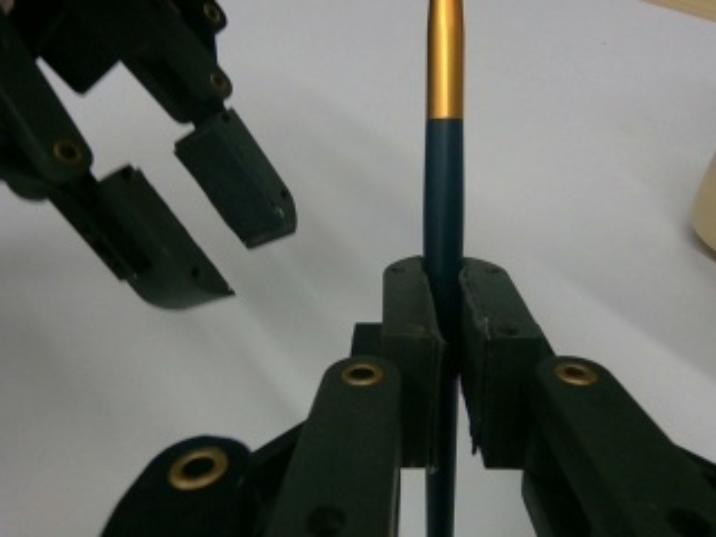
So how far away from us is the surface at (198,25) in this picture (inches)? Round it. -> 5 inches
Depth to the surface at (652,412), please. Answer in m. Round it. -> 0.16 meters
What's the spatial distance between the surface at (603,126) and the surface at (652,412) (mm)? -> 168 millimeters
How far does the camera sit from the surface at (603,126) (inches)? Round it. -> 10 inches
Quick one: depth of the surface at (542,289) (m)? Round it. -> 0.20 meters
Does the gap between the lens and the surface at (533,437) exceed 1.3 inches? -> yep
